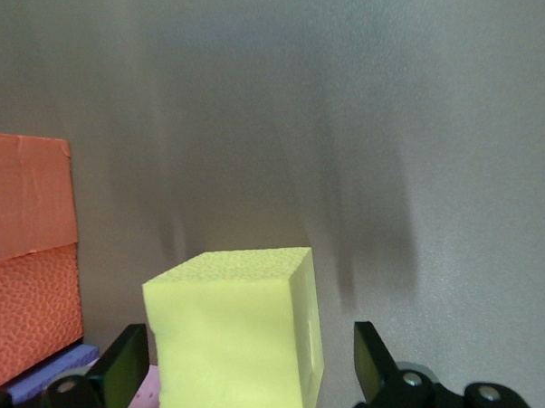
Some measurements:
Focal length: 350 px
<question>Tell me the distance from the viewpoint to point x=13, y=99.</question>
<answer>21.7 cm</answer>
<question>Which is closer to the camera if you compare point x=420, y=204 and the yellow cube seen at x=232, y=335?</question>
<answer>The yellow cube seen at x=232, y=335</answer>
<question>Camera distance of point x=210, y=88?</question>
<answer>18.7 cm</answer>
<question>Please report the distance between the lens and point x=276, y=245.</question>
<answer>18.4 cm</answer>
